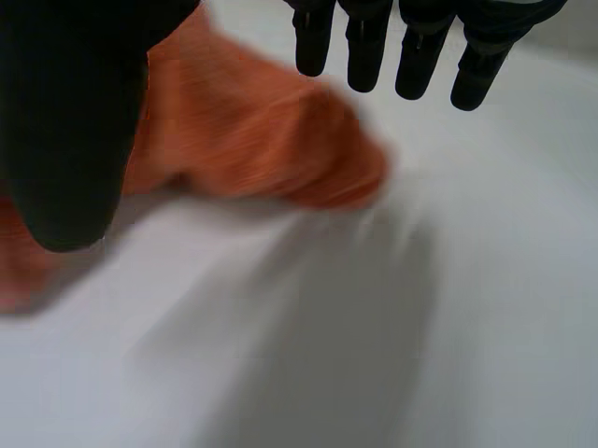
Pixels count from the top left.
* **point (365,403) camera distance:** 15 cm
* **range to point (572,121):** 38 cm
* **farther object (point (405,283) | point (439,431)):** point (405,283)
